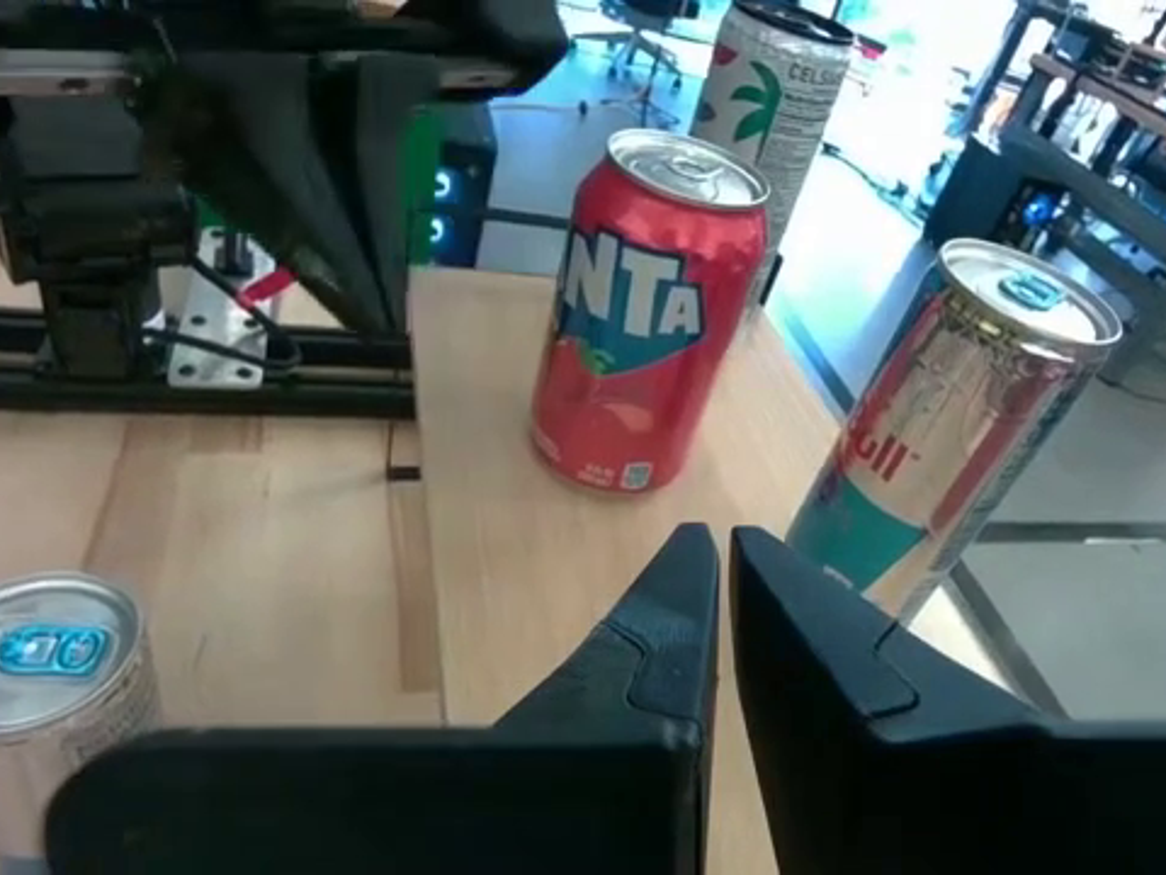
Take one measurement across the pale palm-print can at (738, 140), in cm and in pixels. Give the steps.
Actual size ≈ 5.4 cm
Edges: (691, 124), (810, 165)
Apparent size = √((810 − 691)² + (165 − 124)²) = 126 px
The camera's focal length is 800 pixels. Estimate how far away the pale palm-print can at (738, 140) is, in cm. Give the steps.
Distance = focal length × actual size ÷ apparent size = 800 × 5.4 ÷ 126 = 34.3 cm
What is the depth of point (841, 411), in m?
2.29
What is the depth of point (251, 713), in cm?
34.8
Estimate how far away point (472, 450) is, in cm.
30.5
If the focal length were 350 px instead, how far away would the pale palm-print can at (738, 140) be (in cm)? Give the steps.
Distance = focal length × actual size ÷ apparent size = 350 × 5.4 ÷ 126 = 15.0 cm
